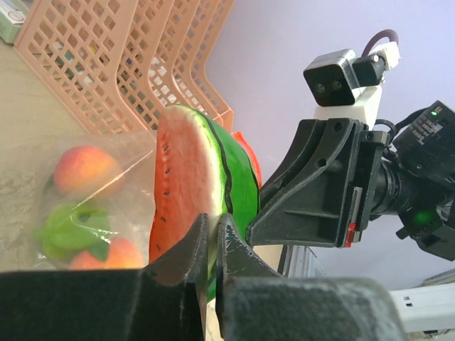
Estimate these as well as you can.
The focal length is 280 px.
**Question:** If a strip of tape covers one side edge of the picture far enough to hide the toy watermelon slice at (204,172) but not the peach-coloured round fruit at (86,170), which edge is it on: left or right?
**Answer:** right

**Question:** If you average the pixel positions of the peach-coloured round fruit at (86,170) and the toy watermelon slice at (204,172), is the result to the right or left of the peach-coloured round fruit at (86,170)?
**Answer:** right

